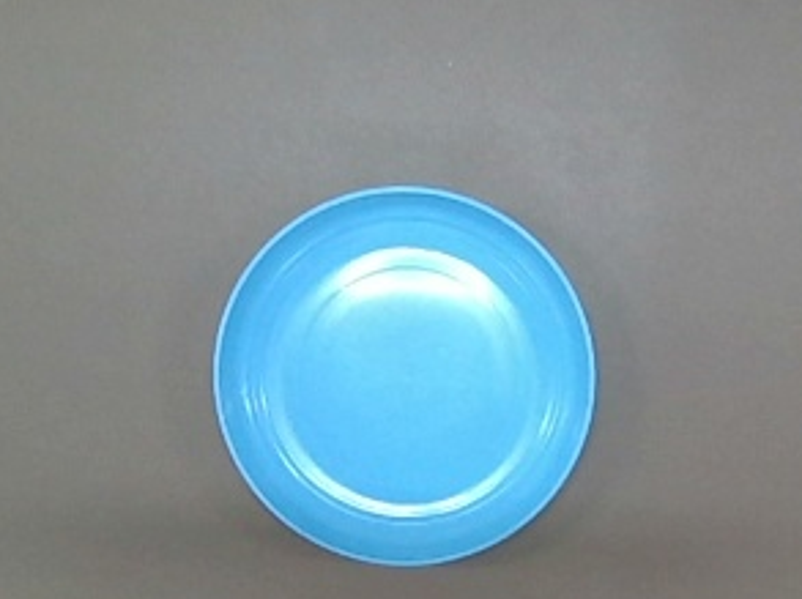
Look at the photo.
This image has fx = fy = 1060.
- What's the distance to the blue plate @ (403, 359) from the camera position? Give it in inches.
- 22.3 inches
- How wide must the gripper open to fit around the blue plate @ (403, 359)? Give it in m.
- 0.196 meters
